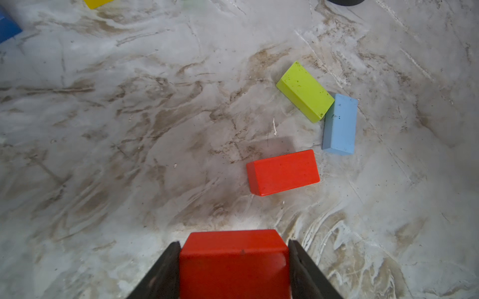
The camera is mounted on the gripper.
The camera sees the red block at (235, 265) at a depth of 83 millimeters.
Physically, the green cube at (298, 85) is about 60 millimeters in length.
